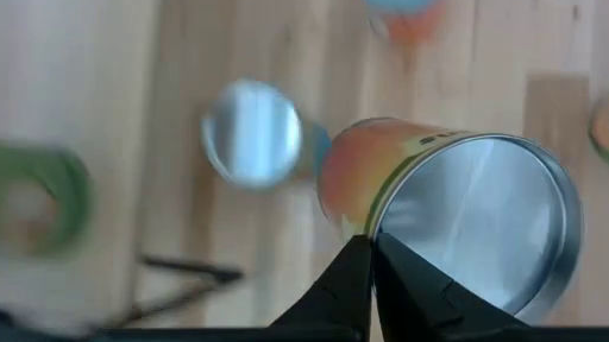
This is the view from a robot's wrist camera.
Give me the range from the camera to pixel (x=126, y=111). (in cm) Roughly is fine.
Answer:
Roughly 22 cm.
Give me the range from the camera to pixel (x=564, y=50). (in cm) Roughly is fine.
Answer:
Roughly 29 cm.
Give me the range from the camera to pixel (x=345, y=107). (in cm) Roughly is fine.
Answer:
Roughly 34 cm.
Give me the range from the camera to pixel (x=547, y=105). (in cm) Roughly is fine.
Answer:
Roughly 29 cm.
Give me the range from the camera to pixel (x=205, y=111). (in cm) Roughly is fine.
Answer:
Roughly 38 cm.
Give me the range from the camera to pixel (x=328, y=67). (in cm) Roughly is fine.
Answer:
Roughly 35 cm.
